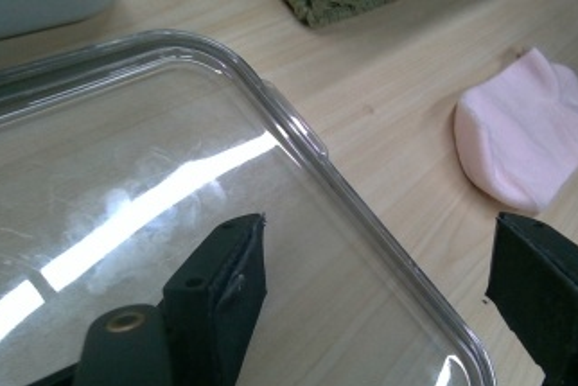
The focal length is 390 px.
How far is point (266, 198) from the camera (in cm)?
14.8
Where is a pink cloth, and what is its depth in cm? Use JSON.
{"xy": [530, 133], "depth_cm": 24.8}
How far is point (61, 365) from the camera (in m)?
0.10
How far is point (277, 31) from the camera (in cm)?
18.3
